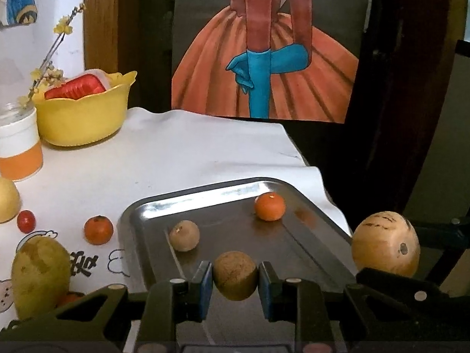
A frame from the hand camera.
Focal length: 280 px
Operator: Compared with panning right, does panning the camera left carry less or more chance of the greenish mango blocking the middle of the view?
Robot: More.
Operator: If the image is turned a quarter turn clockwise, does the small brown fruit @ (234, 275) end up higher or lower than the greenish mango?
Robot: Lower.
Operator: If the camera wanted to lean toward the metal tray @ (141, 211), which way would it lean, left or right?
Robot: Left.
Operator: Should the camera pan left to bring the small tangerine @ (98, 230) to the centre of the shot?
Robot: Yes.
